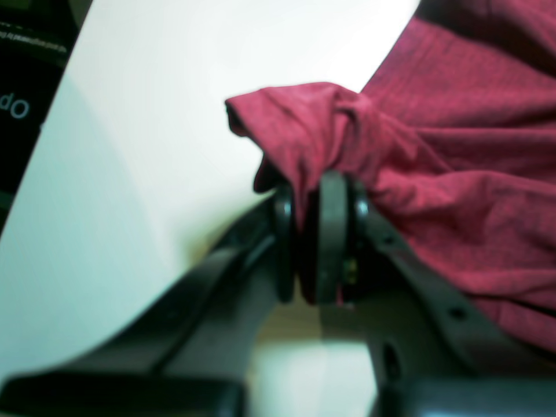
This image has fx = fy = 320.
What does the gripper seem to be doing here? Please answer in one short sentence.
It seems to be handling a piece of cloth, perhaps to fold or straighten it.

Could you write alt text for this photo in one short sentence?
Dark gripper fingers hold a bunched-up part of a deep red cloth over a pale surface.

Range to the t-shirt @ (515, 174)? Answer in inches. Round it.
6

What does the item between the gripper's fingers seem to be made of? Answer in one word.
Fabric

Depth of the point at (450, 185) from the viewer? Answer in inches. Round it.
6

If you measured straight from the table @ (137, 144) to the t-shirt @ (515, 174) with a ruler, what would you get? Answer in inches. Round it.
9

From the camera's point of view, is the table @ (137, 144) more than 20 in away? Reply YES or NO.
NO

